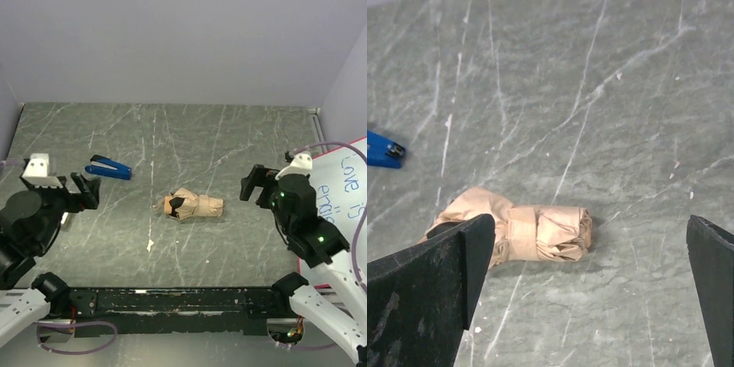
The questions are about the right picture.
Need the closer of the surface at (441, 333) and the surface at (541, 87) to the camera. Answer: The surface at (441, 333)
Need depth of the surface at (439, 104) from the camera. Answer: 543 millimetres
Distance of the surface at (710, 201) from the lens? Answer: 339 millimetres
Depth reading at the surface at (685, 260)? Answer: 333 millimetres
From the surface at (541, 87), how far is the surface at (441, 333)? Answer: 408 millimetres
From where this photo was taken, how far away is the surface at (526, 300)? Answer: 391 millimetres
